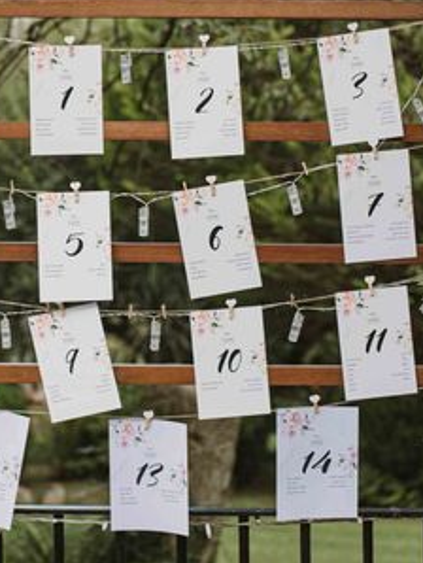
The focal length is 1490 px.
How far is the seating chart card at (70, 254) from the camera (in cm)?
354.3
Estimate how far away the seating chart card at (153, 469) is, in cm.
355.5
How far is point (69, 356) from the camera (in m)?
3.55
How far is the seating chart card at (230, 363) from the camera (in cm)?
356.2
